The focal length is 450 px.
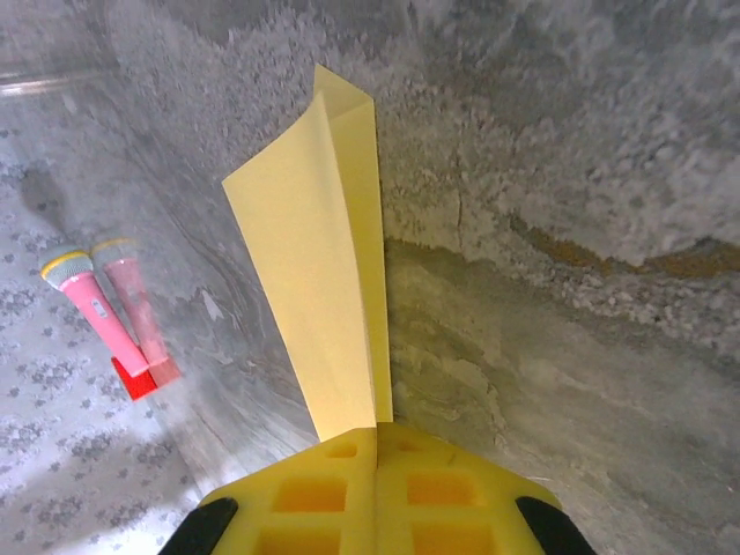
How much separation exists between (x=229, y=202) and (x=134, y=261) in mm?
219

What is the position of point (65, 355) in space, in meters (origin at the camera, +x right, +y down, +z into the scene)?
(-0.436, 0.110, 0.636)

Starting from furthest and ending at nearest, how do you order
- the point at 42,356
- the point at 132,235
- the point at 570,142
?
the point at 42,356
the point at 132,235
the point at 570,142

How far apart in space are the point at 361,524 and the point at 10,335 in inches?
28.99

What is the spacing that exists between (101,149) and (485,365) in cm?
27.9

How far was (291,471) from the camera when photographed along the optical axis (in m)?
0.072

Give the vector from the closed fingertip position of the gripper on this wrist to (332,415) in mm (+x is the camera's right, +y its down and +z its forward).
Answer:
(-15, 14, 68)

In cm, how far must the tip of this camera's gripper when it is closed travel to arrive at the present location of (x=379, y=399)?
3.6

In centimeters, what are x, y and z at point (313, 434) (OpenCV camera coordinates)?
(-2.5, 6.7, 19.2)

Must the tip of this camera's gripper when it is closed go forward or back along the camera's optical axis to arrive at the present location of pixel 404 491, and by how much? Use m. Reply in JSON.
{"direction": "back", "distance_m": 0.027}

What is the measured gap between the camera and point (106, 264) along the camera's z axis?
0.462 meters

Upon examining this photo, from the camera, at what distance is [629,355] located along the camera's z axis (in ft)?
0.225

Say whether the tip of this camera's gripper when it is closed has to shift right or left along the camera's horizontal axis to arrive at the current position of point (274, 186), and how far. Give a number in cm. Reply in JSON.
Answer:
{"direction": "left", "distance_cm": 2.9}

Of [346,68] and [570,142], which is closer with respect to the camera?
[570,142]

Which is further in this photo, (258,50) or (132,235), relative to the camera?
(132,235)

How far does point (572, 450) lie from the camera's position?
8.5 centimetres

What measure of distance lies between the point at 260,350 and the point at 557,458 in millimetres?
140

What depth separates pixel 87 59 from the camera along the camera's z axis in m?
0.220

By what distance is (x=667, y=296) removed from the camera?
0.061 m

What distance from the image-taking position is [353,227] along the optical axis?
0.106 metres

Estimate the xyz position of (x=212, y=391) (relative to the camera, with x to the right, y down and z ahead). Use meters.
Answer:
(-0.112, 0.080, 0.316)

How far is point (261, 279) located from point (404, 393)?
7.0 centimetres

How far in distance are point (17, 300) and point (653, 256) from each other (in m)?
0.768

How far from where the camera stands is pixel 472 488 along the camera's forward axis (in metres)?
0.068

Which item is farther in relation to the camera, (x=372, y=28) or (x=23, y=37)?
(x=23, y=37)

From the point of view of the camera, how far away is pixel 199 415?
40.7 cm

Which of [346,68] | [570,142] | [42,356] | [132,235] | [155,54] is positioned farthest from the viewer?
[42,356]
